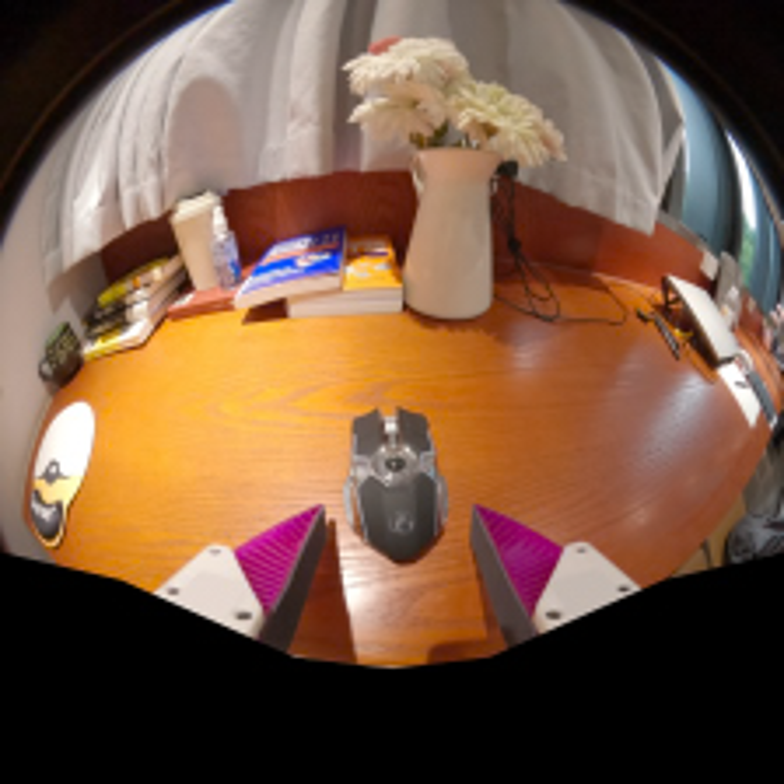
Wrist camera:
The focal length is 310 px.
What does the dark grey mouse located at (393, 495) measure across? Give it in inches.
2.4 in
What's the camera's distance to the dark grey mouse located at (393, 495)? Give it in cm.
18.2 cm
